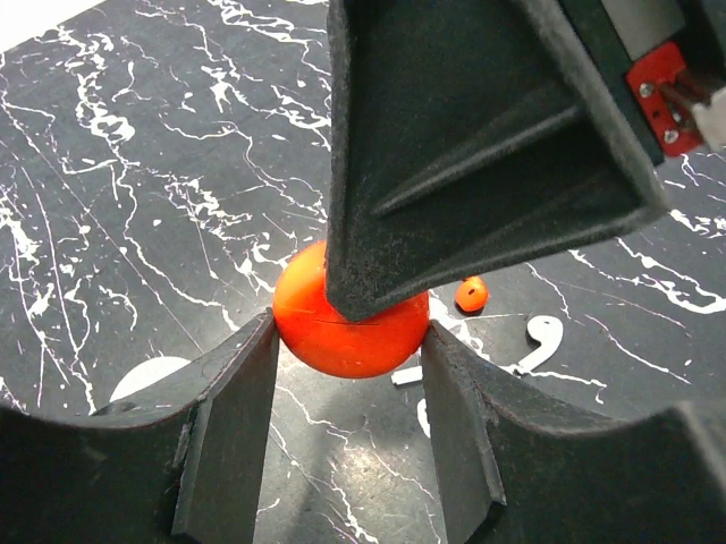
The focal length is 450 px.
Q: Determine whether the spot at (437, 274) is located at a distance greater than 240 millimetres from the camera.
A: no
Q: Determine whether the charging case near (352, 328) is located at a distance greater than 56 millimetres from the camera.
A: yes
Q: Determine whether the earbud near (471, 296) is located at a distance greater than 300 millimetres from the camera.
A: no
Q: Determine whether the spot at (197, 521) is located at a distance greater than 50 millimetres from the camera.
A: yes
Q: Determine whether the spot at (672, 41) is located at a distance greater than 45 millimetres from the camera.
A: yes
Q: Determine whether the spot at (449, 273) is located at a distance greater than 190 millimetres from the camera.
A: no
